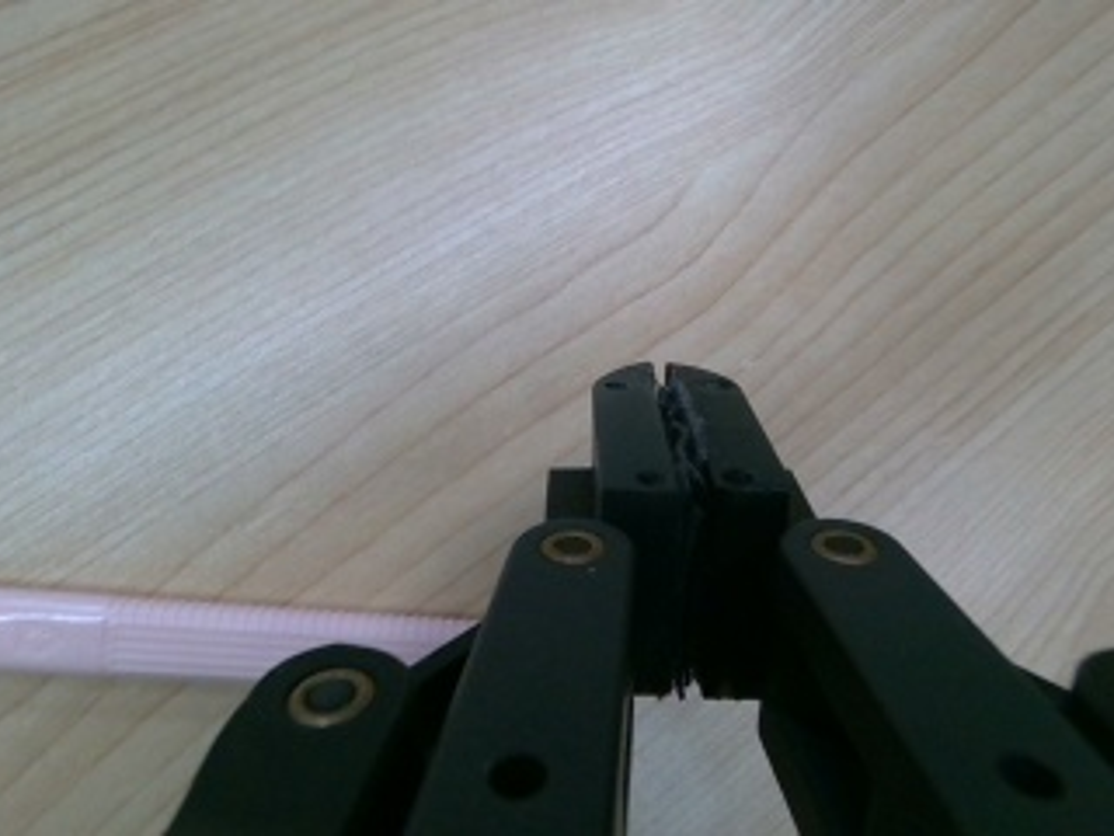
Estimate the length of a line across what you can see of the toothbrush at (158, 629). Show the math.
Actual size ≈ 1.2 cm
Edges: (156, 675), (160, 602)
Size in the image = √((160 − 156)² + (675 − 602)²) = 73 px
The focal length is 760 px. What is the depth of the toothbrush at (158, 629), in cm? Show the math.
Distance from the camera = focal length × actual size / size in the image = 760 × 1.2 / 73 = 12.5 cm
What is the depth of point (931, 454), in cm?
15.2
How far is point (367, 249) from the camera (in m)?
0.132
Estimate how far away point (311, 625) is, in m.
0.127
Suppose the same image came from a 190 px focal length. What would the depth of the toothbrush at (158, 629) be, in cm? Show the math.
Distance from the camera = focal length × actual size / size in the image = 190 × 1.2 / 73 = 3.1 cm
